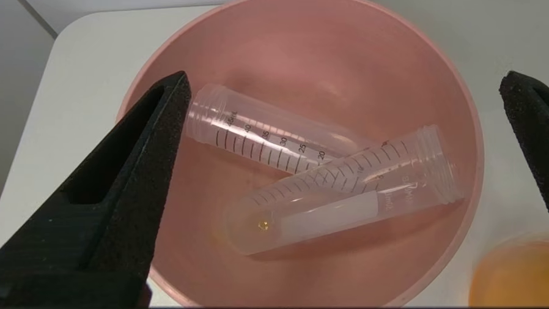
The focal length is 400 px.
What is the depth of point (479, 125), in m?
0.157
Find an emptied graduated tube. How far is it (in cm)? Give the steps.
Pixel: (392, 180)
Edge pixels: (228, 239), (446, 161)
Size in pixels = √((446 − 228)² + (239 − 161)²) = 232 px
Physical size ≈ 11.2 cm
Depth = focal length × physical size / size in pixels = 400 × 11.2 / 232 = 19.3 cm
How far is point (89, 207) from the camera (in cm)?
7.2
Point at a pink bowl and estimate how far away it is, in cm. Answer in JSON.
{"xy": [308, 48], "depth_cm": 22.0}
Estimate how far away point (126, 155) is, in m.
0.088
